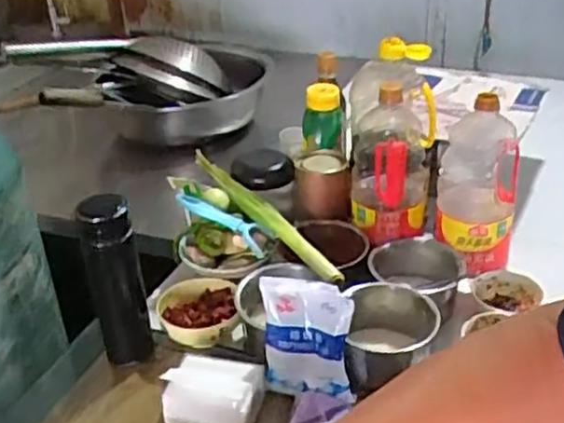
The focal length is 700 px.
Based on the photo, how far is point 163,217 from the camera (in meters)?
1.25

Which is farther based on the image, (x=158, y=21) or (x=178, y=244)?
(x=158, y=21)

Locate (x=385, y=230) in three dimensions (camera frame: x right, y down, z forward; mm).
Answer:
(148, 27, 1002)

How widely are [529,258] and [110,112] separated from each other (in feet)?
3.29

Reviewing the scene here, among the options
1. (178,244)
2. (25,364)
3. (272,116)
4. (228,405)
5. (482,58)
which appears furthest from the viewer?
(482,58)

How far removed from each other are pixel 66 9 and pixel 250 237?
1139mm

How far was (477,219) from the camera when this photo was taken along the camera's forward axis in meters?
0.96

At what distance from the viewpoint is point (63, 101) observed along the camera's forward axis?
1.24m

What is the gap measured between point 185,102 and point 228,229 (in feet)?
1.40

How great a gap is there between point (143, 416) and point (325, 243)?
0.35 meters

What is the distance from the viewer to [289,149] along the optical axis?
1222mm

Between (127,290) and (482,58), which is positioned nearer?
(127,290)

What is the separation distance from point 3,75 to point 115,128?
341 mm

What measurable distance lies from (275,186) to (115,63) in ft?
1.48

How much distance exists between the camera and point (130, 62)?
133.7cm

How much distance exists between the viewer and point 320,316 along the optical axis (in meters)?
0.82

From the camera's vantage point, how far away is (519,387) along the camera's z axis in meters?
0.37

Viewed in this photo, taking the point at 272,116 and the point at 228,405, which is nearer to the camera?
the point at 228,405

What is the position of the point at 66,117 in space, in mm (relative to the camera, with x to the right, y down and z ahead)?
(-379, -165, 1266)

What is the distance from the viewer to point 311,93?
1.08 m

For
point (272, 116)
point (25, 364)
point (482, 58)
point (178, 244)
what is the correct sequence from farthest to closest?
point (482, 58), point (272, 116), point (178, 244), point (25, 364)

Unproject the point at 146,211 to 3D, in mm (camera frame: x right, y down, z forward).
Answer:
(-236, -1, 1243)

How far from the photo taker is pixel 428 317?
0.92 metres
